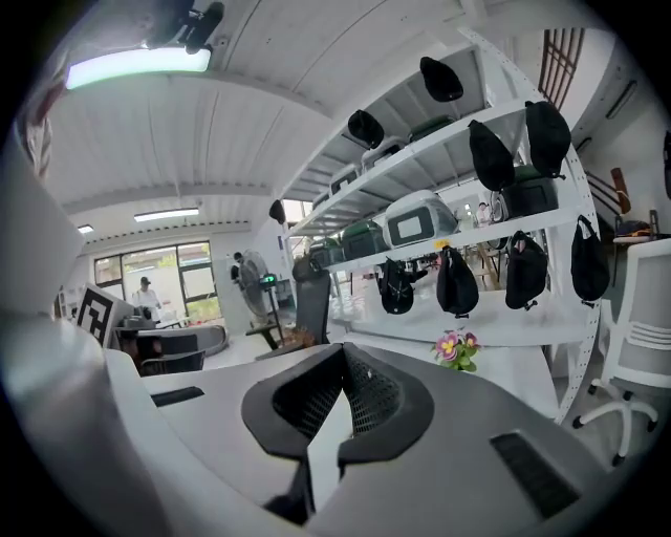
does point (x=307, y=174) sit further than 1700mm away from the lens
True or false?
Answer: False
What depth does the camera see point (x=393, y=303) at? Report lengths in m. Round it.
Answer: 0.70m
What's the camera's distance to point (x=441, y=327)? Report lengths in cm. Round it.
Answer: 63cm
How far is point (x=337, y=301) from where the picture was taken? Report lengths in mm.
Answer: 1682mm
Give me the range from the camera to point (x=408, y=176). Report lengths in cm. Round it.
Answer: 81cm
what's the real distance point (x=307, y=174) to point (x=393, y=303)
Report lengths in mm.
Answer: 1219mm
